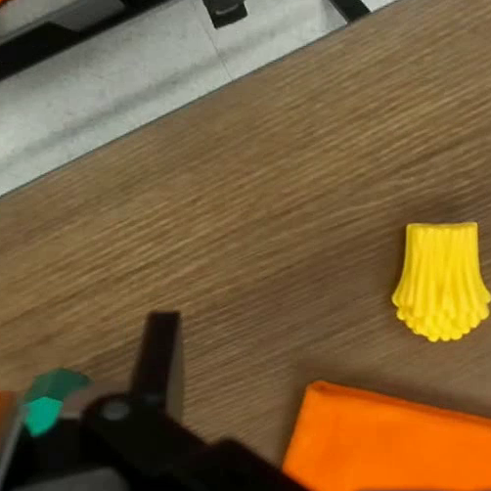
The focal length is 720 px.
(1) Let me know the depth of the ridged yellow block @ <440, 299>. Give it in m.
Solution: I'd say 0.402 m.
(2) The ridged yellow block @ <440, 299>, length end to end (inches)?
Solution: 2.6 in or so.
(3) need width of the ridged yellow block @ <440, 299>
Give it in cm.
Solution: 4.6 cm
